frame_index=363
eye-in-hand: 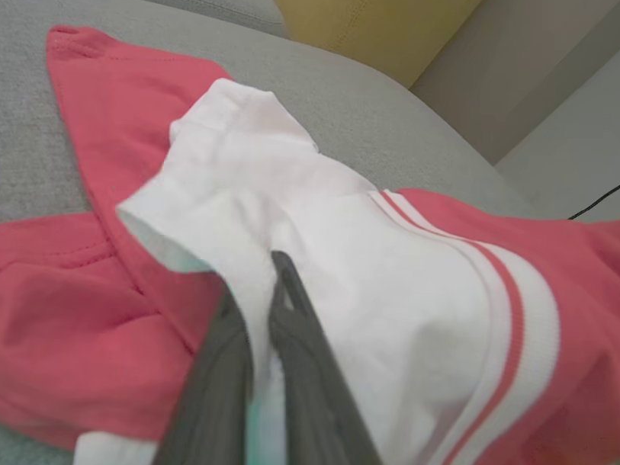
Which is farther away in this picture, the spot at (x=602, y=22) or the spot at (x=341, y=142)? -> The spot at (x=602, y=22) is further away.
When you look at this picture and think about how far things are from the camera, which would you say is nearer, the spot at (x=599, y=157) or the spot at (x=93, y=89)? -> The spot at (x=93, y=89) is nearer the lens.
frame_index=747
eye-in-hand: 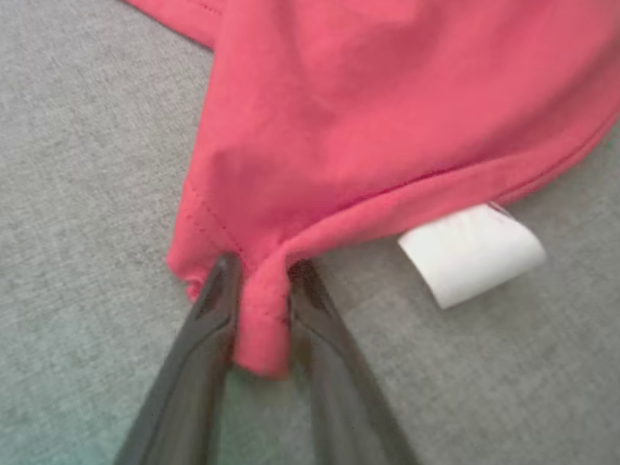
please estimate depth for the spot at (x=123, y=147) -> Estimated at 10.6 cm.
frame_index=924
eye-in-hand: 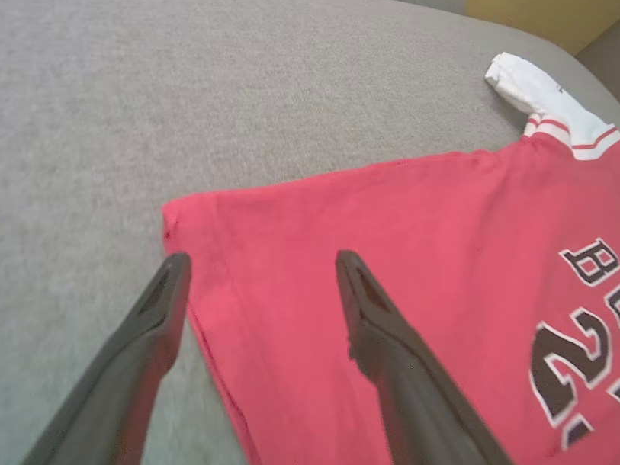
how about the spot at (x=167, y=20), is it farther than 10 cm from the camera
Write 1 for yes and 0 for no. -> 1
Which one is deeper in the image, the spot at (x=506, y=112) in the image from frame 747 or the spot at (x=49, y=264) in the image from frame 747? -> The spot at (x=506, y=112) in the image from frame 747 is farther.
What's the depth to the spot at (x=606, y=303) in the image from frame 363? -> About 13.3 cm from the camera.
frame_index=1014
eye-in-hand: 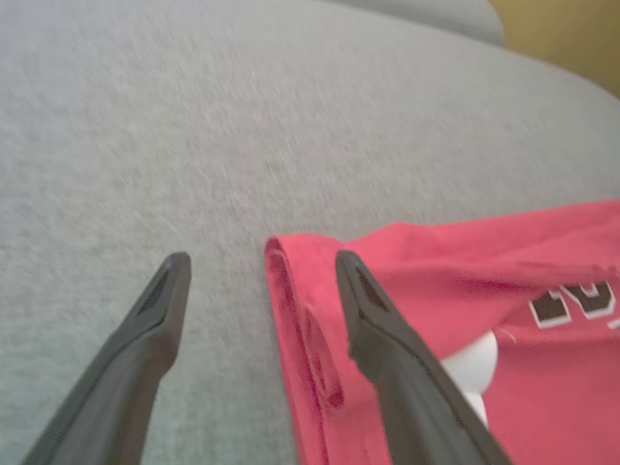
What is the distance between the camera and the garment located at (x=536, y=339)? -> Its depth is about 18.3 cm.
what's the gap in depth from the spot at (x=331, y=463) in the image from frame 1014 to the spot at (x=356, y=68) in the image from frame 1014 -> About 14.4 cm.
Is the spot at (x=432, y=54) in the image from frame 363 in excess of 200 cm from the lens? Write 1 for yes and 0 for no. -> 0
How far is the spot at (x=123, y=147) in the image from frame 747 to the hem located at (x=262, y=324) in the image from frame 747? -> 6.9 cm
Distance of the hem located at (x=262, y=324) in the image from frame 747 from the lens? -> I'd say 8.4 cm.
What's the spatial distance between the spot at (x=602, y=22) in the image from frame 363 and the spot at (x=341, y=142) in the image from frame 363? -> It's about 62.7 cm.
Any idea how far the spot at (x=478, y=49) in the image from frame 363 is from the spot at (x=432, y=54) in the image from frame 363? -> It comes to 8.4 cm.
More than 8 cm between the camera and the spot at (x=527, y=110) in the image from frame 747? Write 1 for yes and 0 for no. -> 1
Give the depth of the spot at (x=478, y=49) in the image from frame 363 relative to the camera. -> Its depth is about 74.1 cm.
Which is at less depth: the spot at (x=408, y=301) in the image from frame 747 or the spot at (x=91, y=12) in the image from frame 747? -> It's the spot at (x=408, y=301) in the image from frame 747.
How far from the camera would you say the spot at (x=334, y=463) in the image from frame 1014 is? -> The camera is 12.5 cm from the spot at (x=334, y=463) in the image from frame 1014.
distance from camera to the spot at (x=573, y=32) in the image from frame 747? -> I'd say 13.7 cm.
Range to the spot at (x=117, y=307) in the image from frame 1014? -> Around 12.2 cm.
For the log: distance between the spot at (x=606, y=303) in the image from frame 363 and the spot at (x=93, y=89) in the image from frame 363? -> I get 20.7 cm.
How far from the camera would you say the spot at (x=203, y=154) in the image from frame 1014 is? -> Depth: 17.1 cm.
